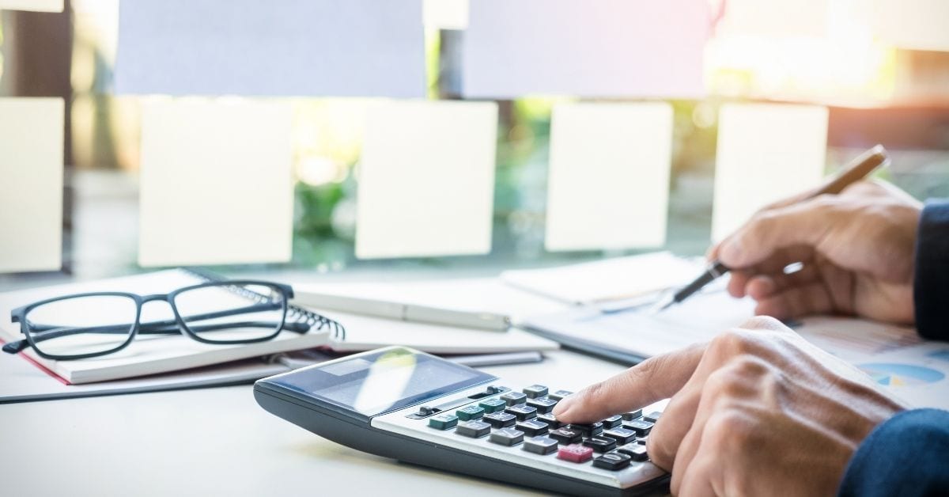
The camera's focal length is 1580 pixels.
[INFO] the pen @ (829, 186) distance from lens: 75.3cm.
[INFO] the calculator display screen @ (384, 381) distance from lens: 56.7cm.
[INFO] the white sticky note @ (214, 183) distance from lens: 76.1cm.
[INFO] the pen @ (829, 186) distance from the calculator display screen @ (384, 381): 28.5cm.
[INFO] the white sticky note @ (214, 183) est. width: 7.8cm.
